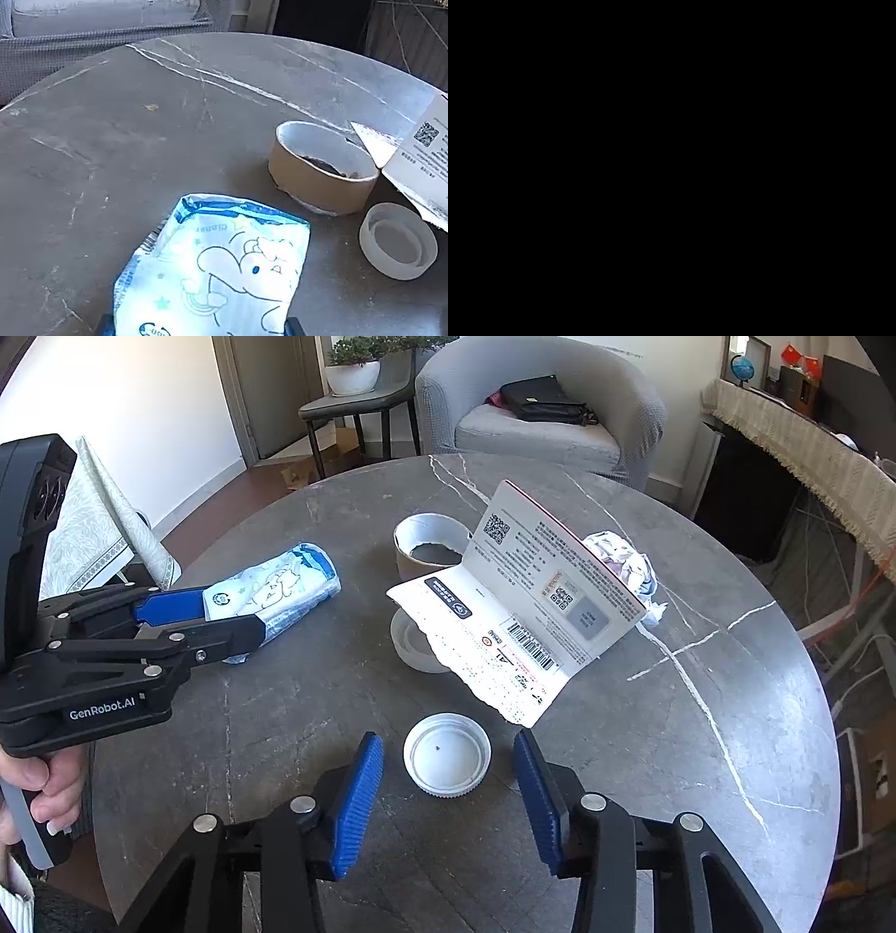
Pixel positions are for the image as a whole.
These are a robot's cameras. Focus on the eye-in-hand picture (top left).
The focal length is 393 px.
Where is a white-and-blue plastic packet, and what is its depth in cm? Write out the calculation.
Pixel: (219, 294)
Endpoints: (114, 284), (287, 313)
Span in pixels = √((287 - 114)² + (313 - 284)²) = 175 px
Actual span ≈ 5.8 cm
Distance = focal length · actual span / span in pixels = 393 · 5.8 / 175 = 13.0 cm
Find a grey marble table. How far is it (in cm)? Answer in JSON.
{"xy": [50, 199], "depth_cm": 17.1}
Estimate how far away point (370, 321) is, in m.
0.15
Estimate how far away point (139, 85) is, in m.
0.24
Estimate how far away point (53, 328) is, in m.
0.13
